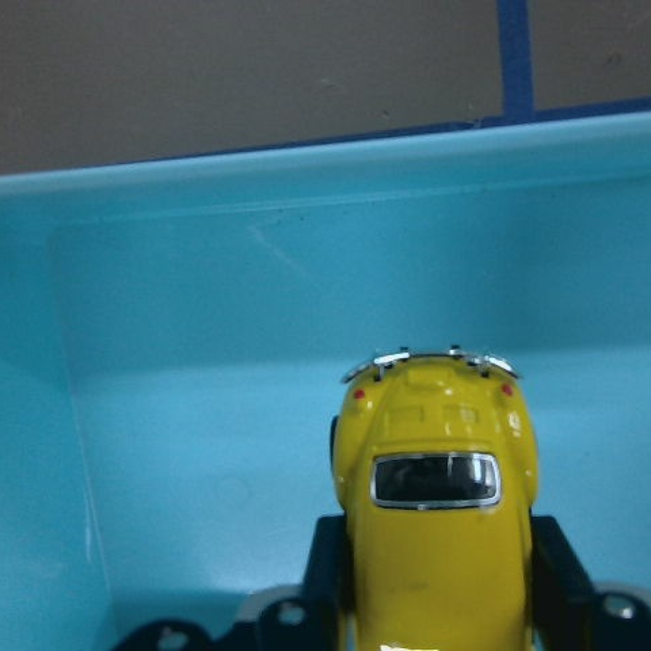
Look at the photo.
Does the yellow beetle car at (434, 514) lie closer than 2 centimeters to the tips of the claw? no
